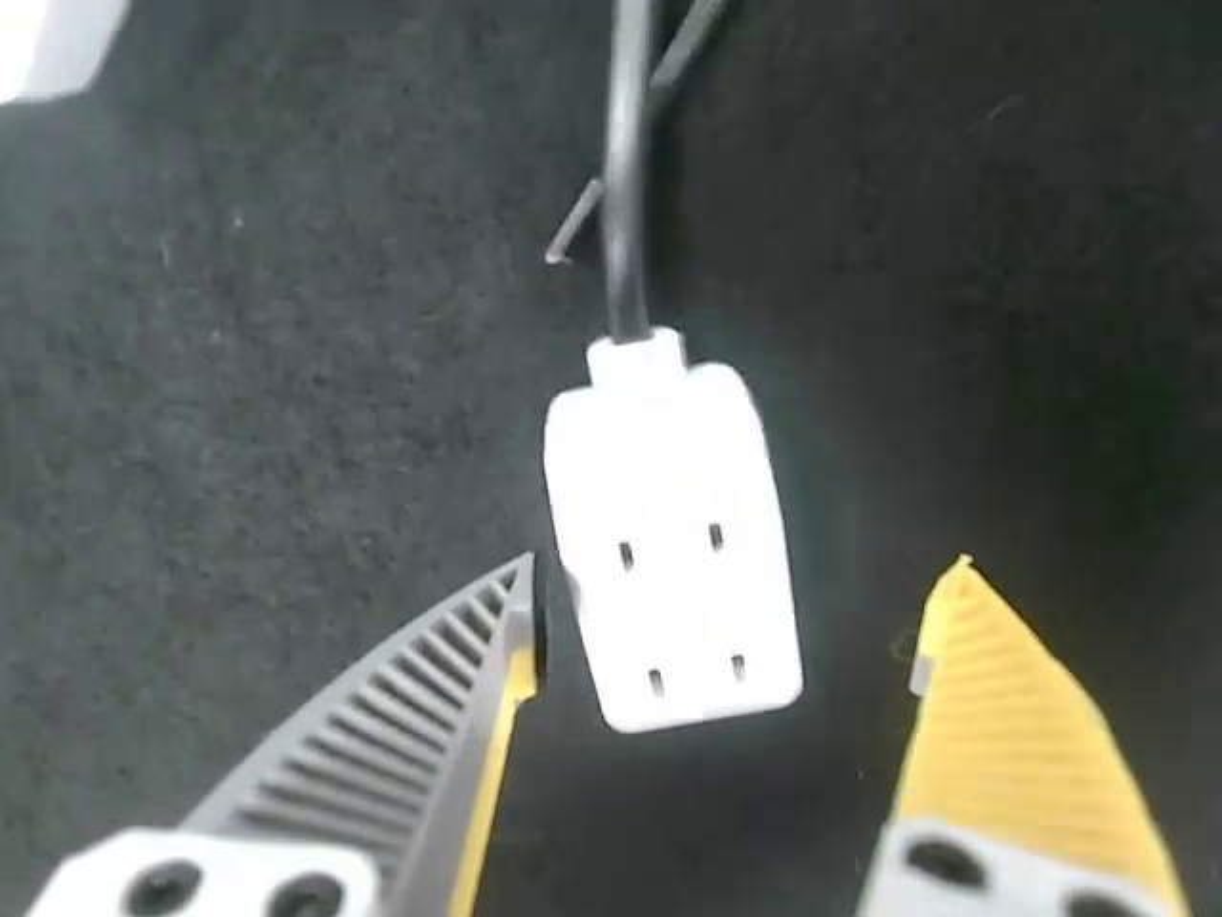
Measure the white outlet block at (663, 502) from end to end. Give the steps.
Real size: about 5.0 cm
Endpoints: (633, 344), (706, 721)
Size in the image = sqrt((706 - 633)^2 + (721 - 344)^2) = 384 px
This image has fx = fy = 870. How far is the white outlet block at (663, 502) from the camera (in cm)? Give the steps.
Depth = focal length * real size / size in the image = 870 * 5.0 / 384 = 11.3 cm
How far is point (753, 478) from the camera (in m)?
0.108
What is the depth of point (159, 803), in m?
0.162
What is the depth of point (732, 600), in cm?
11.0
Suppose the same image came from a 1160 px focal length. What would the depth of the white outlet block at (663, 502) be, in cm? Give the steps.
Depth = focal length * real size / size in the image = 1160 * 5.0 / 384 = 15.1 cm
